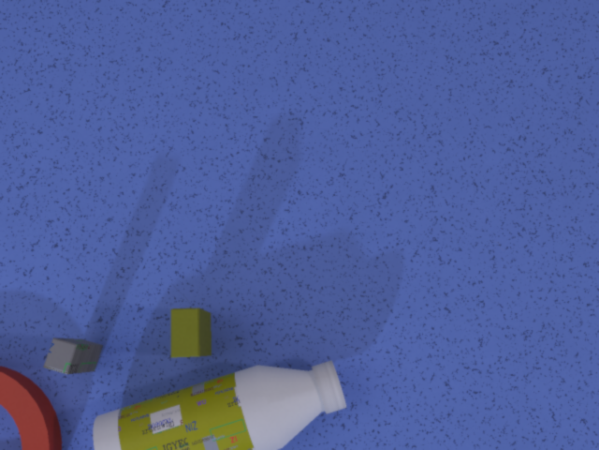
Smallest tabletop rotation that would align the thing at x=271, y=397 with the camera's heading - 71°
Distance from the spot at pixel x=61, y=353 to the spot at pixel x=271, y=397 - 0.12 m
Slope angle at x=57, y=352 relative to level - 0°
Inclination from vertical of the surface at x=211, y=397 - 50°
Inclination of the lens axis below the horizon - 80°
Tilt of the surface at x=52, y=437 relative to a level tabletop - 89°
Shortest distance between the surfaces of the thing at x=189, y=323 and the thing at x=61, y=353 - 0.05 m
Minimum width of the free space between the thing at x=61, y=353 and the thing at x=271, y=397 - 0.03 m
